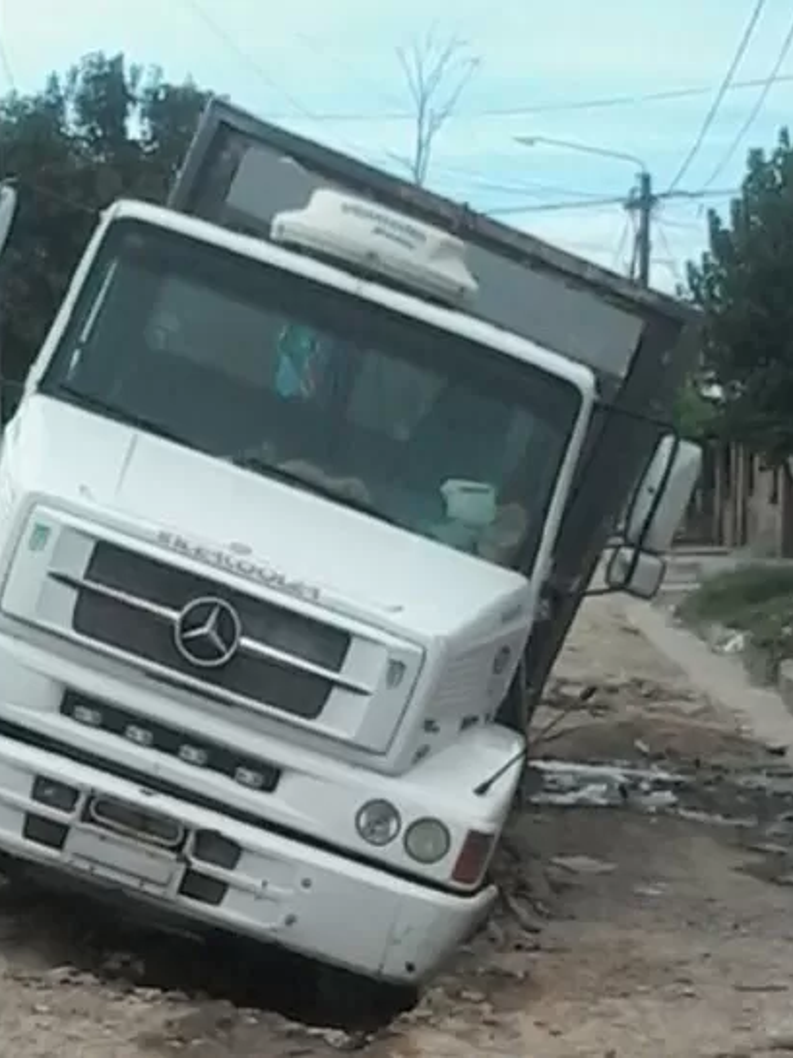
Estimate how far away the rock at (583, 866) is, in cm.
1152.3
